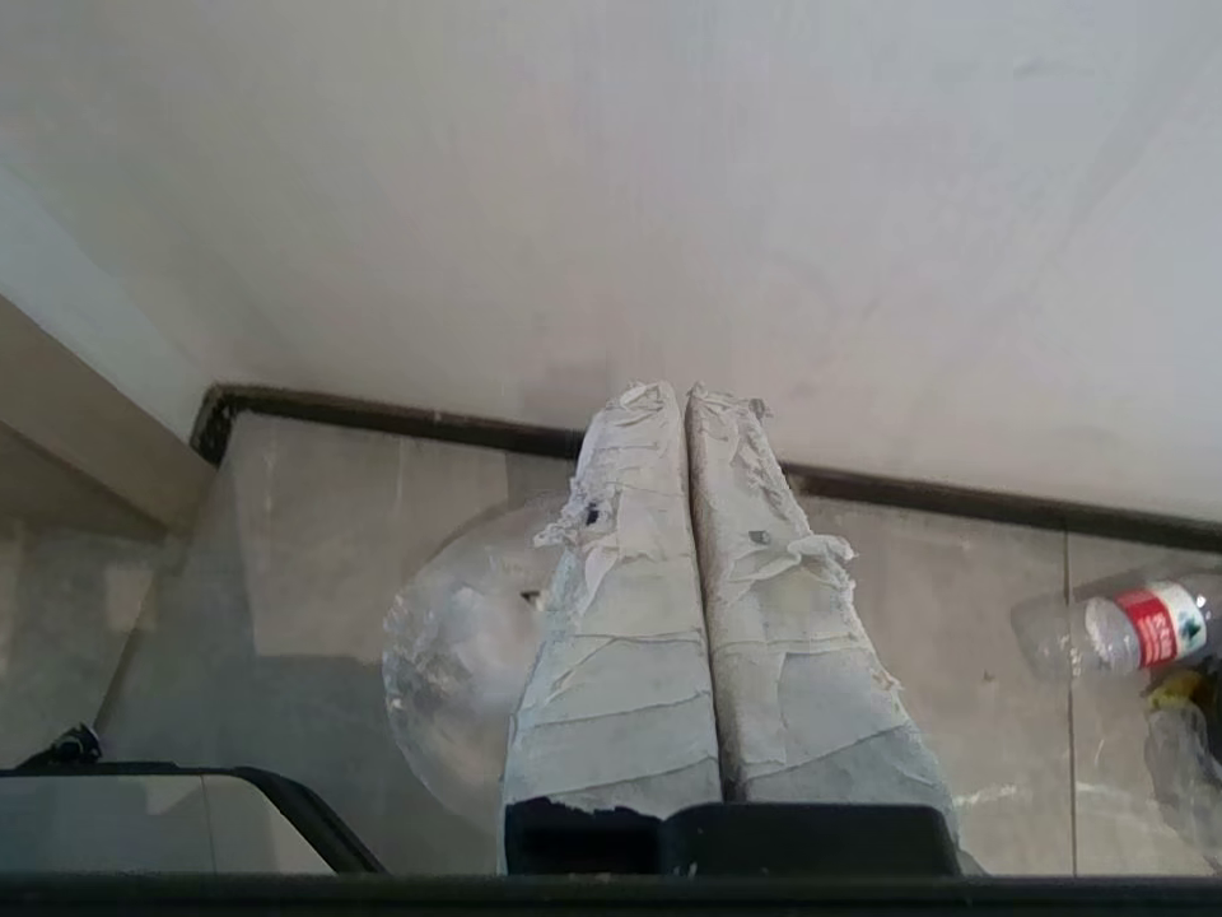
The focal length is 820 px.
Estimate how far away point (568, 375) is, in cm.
66.9
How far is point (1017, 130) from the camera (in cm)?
37.1
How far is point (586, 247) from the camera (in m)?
0.51
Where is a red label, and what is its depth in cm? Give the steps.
Position in the image: (1141, 603)
Edge pixels: (1136, 590), (1163, 661)
Apparent span = √((1163 − 1136)² + (661 − 590)²) = 76 px
Physical span ≈ 6.0 cm
Distance = focal length × physical span / apparent span = 820 × 6.0 / 76 = 64.7 cm
